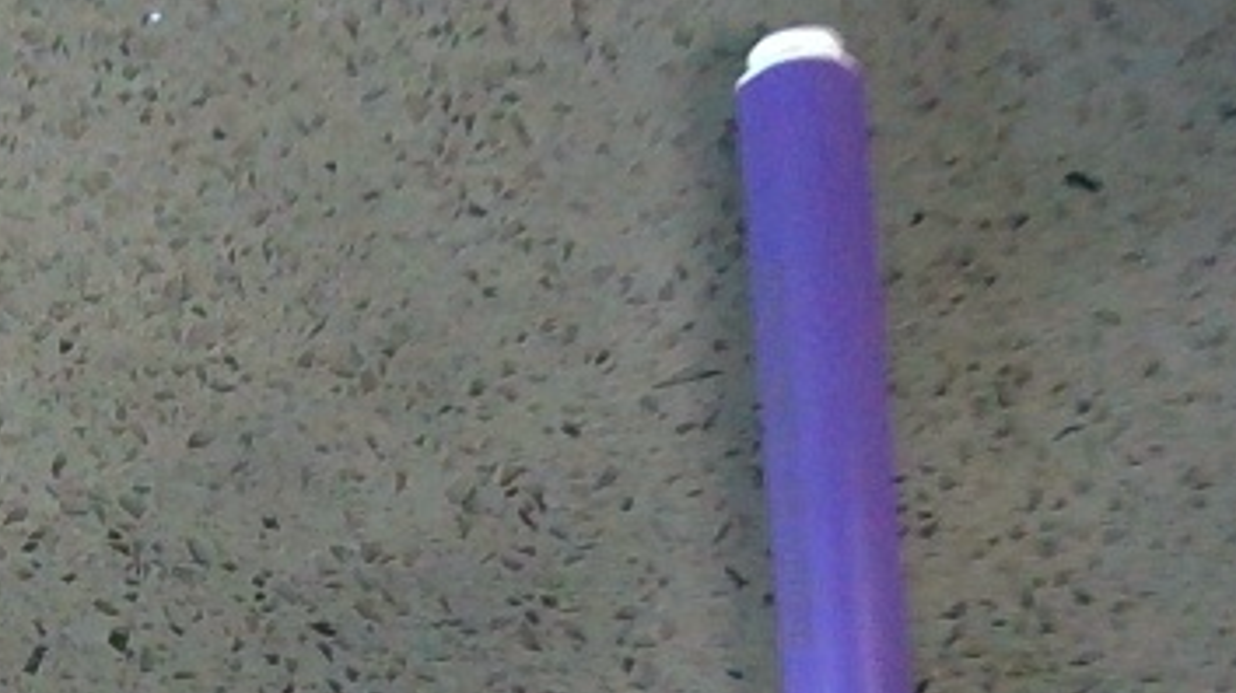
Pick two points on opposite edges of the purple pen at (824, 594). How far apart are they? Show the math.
Physical span ≈ 1.4 cm
Opposite edges: (779, 598), (901, 589)
Span in pixels = √((901 - 779)² + (598 - 589)²) = 122 px
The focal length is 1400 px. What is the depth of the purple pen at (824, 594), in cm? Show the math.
Distance = focal length × physical span / span in pixels = 1400 × 1.4 / 122 = 16.1 cm
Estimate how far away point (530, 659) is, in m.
0.172
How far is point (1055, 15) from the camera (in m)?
0.177
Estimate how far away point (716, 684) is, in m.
0.171
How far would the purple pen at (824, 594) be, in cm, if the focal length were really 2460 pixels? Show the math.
Distance = focal length × physical span / span in pixels = 2460 × 1.4 / 122 = 28.2 cm
